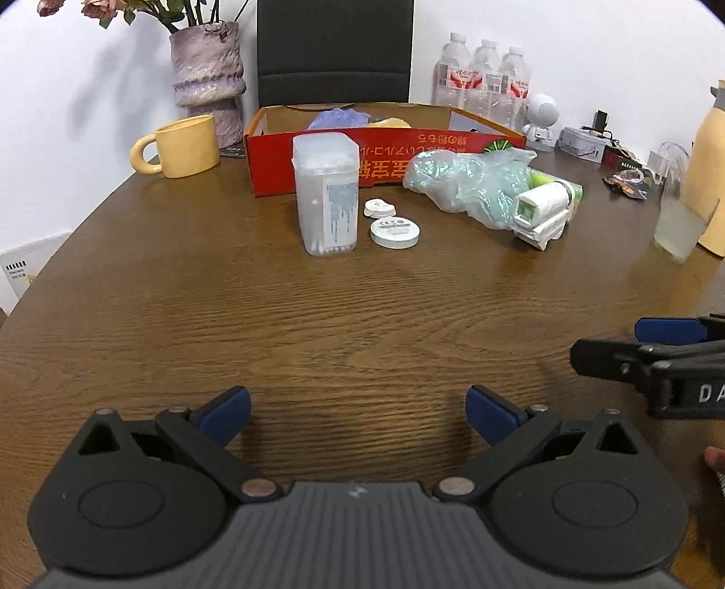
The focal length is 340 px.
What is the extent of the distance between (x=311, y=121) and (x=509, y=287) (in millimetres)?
423

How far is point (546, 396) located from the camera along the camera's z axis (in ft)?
0.53

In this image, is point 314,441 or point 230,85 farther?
point 230,85

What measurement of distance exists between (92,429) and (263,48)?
56.2 centimetres

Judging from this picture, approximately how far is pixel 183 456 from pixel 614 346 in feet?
0.54

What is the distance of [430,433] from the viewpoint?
0.15m

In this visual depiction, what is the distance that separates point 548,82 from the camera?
56.6 cm

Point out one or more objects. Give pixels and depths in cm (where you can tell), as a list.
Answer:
- yellow mug [181, 145]: 38.2 cm
- red box [385, 153]: 33.2 cm
- round wooden table [362, 326]: 20.0 cm
- cap [379, 209]: 30.0 cm
- upright clear swab jar [326, 193]
- flat tin [394, 232]: 26.6 cm

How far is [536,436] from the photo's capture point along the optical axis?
0.251 ft

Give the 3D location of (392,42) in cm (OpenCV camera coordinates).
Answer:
(5.1, -42.5, 42.3)

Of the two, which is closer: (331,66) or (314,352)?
(314,352)

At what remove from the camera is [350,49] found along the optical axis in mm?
427

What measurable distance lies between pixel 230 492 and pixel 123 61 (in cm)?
79.5

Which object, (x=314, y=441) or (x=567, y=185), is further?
(x=567, y=185)

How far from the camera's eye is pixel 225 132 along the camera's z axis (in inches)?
19.77

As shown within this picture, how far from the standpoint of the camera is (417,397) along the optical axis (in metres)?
0.16

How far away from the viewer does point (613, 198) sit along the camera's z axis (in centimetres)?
43.0

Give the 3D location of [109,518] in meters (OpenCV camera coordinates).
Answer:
(-0.045, 0.038, 0.039)
